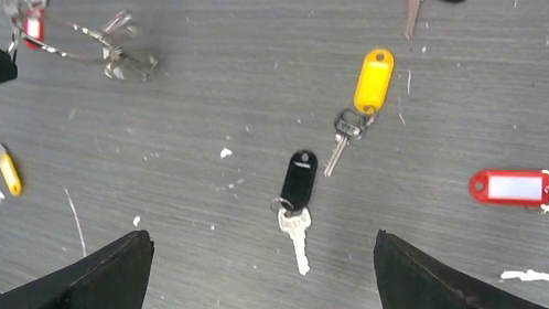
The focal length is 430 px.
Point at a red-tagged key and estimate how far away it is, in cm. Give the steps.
Position in the image: (509, 188)
Opposite edges: (513, 171), (513, 204)
Apparent span = 204 - 171 = 33 px
Real span ~ 2.1 cm
Depth = focal length * real span / apparent span = 430 * 2.1 / 33 = 27.4 cm
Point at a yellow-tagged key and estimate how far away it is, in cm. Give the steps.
Position in the image: (377, 68)
Opposite edges: (365, 112), (383, 49)
Apparent span = sqrt((383 - 365)**2 + (112 - 49)**2) = 66 px
Real span ~ 4.9 cm
Depth = focal length * real span / apparent span = 430 * 4.9 / 66 = 31.9 cm
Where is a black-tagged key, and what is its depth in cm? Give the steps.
Position in the image: (299, 182)
Opposite edges: (291, 212), (308, 150)
Apparent span = sqrt((308 - 291)**2 + (212 - 150)**2) = 64 px
Real span ~ 4.9 cm
Depth = focal length * real span / apparent span = 430 * 4.9 / 64 = 32.9 cm
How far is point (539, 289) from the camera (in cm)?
26.7
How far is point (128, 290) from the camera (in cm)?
12.7
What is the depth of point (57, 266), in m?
0.426
